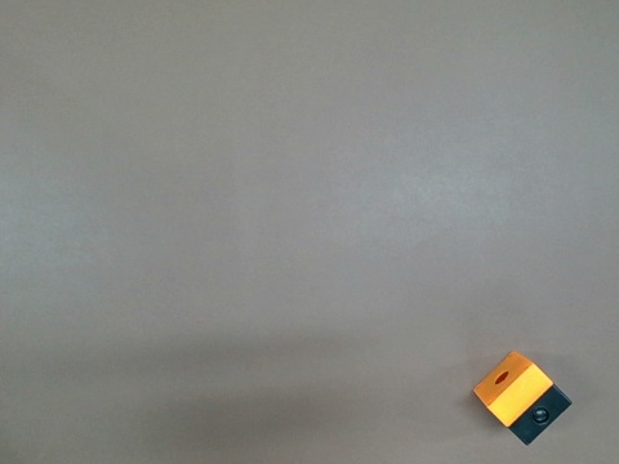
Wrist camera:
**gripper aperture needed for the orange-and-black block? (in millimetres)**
92

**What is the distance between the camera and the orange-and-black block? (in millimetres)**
555

